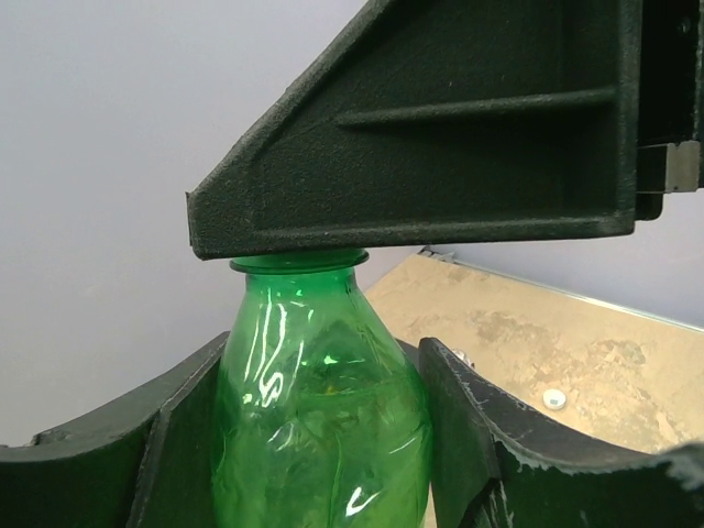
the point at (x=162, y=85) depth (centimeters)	61
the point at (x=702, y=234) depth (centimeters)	73
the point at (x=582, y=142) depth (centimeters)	9
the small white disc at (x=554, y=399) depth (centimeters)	70
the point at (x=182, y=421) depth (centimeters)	9
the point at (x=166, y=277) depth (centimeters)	70
